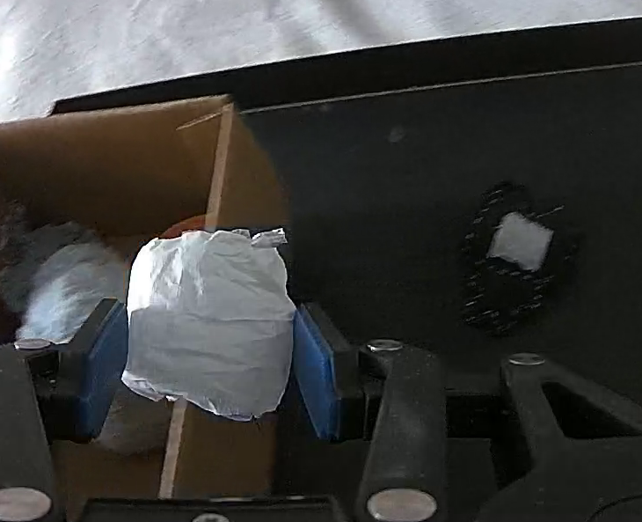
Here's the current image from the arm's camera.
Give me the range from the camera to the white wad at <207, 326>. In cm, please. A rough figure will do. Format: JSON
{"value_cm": 12}
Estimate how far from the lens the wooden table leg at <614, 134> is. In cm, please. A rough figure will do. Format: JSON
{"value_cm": null}
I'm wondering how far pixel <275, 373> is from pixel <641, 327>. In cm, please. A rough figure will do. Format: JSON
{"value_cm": 20}
